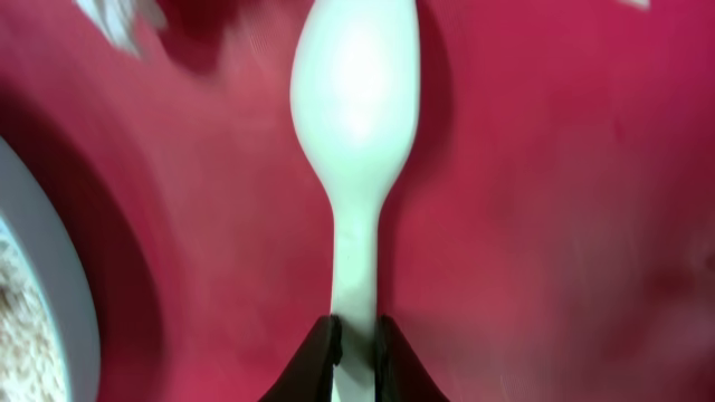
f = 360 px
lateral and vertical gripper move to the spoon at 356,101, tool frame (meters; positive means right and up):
(0.001, 0.058)
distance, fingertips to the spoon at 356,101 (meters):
0.059
